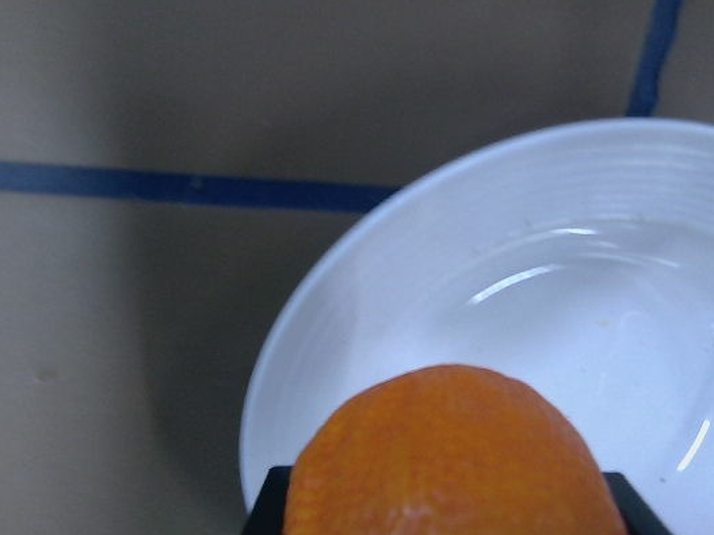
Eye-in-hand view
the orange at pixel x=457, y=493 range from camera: 10.9 cm
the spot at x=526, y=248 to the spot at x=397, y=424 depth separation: 6.9 cm
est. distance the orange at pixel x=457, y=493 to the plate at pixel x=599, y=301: 12.9 cm
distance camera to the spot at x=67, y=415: 23.4 cm
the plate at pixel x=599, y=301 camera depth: 21.6 cm
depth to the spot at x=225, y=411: 23.5 cm
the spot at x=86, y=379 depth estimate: 22.9 cm
